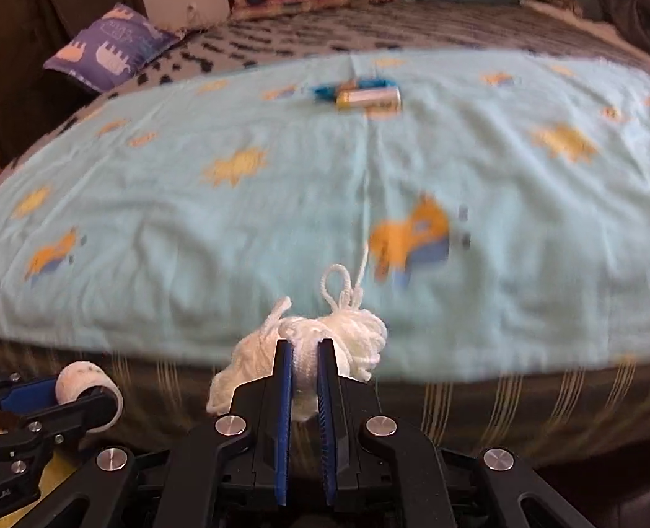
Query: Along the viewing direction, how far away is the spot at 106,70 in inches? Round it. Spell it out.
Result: Forty-five inches
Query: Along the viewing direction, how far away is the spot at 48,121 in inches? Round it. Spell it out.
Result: Forty-six inches
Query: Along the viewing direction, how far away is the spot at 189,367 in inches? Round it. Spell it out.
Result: Eight inches
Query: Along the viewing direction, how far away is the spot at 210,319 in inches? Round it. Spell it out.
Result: Eight inches
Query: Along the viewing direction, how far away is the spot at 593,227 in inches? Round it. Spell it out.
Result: Seven inches
